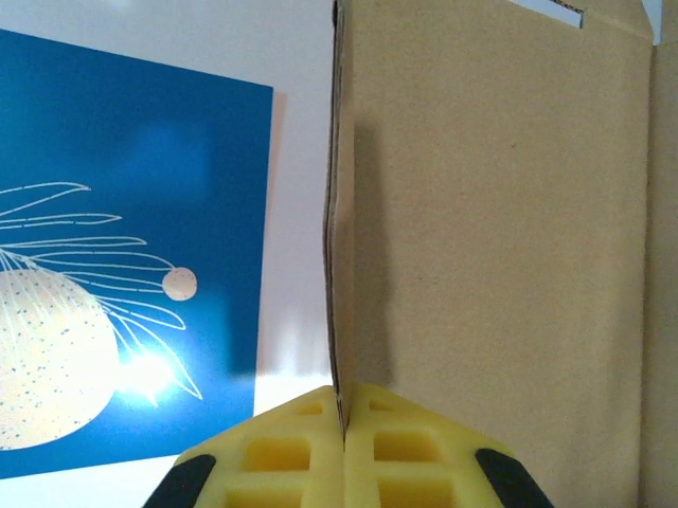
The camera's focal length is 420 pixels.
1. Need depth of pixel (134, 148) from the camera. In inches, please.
16.6 in
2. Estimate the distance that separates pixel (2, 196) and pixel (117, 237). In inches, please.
4.0 in
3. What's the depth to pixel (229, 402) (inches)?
18.7 in
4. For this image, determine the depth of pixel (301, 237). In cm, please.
49.5 cm
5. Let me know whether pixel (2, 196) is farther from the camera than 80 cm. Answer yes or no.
no
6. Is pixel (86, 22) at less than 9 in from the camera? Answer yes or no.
no
